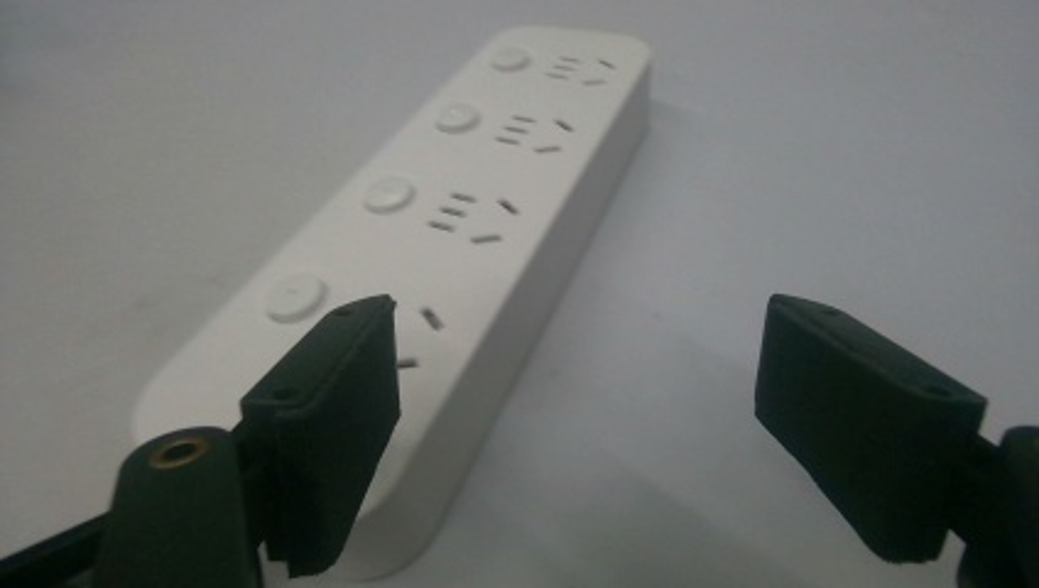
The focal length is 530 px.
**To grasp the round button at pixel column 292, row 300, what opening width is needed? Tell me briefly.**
The round button at pixel column 292, row 300: about 1.4cm.

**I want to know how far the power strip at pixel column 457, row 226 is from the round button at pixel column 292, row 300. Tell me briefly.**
Roughly 4.6cm.

